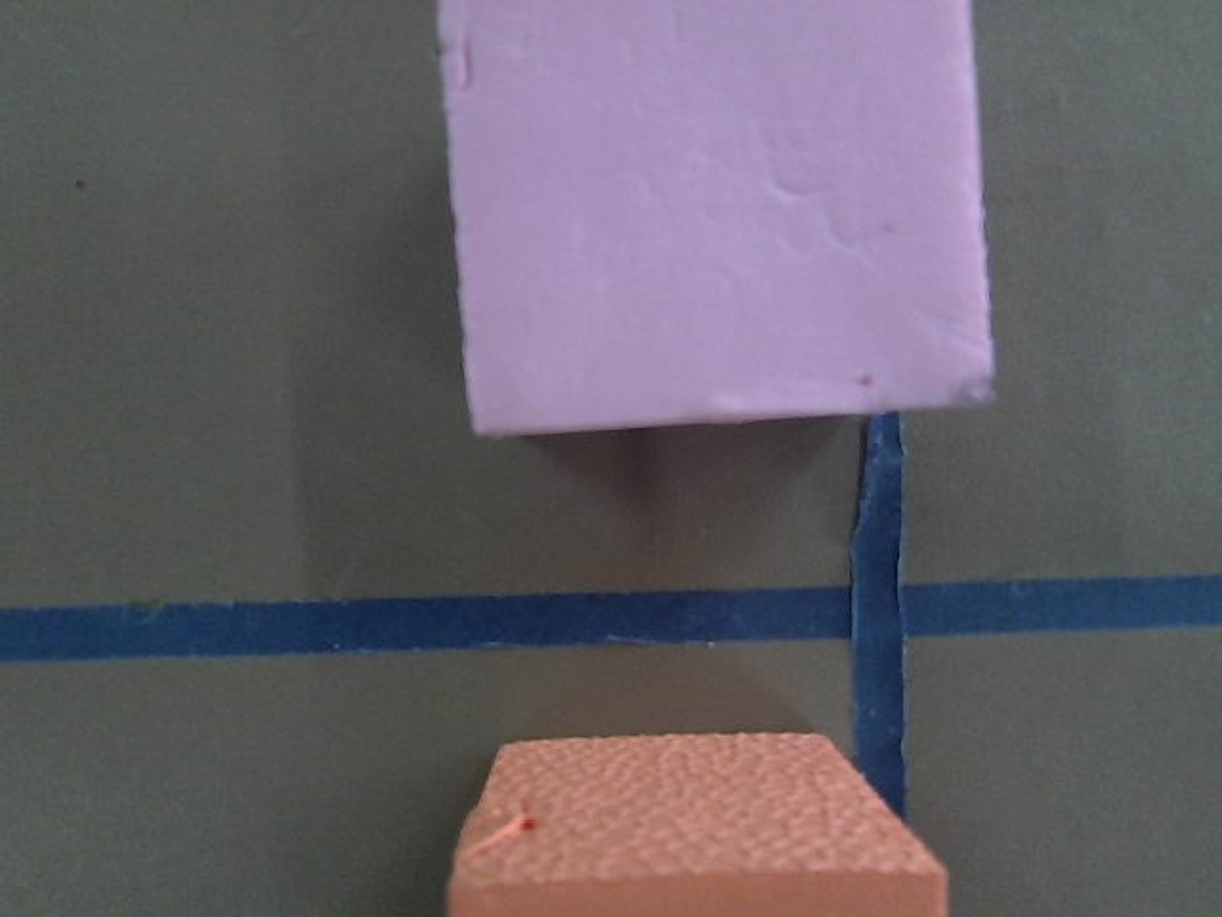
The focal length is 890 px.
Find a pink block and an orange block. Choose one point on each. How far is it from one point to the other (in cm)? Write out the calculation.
Pink block: pixel (718, 201), depth ~ 10.2 cm
Orange block: pixel (695, 835), depth ~ 12.0 cm
Gap in the image plane ~ 8.1 cm
Depth gap = 12.0 - 10.2 = 1.8 cm
Total distance = sqrt(gap in the image plane**2 + depth gap**2) = sqrt(8.1**2 + 1.8**2) = 8.3 cm
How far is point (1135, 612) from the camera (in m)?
0.17
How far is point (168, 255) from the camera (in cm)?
15.9
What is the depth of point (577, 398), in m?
0.10
